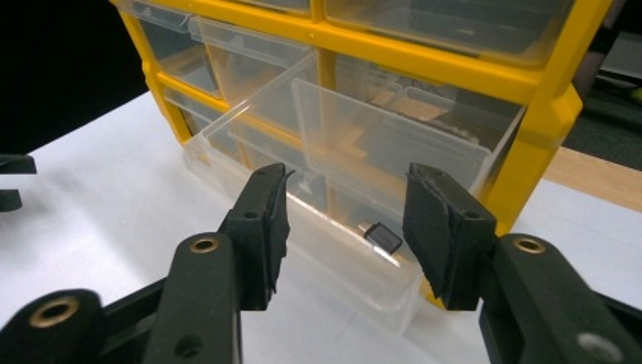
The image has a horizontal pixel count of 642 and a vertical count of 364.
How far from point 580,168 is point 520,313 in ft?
1.467

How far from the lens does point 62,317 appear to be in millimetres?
54

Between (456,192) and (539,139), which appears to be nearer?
(456,192)

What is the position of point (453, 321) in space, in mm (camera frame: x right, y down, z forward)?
(112, 118, 276)

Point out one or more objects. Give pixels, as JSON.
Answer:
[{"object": "clear drawer", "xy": [303, 228]}]

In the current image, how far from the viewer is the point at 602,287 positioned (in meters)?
0.284

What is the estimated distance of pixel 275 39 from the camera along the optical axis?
21.0 centimetres

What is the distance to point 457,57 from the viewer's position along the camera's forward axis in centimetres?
15.2

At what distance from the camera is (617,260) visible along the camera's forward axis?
29.9 cm

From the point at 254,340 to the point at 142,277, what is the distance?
13.7cm

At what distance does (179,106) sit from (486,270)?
0.373 m

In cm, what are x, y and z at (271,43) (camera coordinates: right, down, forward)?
(-3.1, -9.0, 21.3)

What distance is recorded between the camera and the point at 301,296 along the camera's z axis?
0.303 metres

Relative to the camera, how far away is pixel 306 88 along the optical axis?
0.187m

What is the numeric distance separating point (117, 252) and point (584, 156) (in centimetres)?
56.7

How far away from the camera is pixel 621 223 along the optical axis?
324 millimetres

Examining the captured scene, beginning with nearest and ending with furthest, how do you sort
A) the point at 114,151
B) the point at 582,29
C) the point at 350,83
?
1. the point at 582,29
2. the point at 350,83
3. the point at 114,151

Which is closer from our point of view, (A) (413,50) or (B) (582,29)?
(B) (582,29)
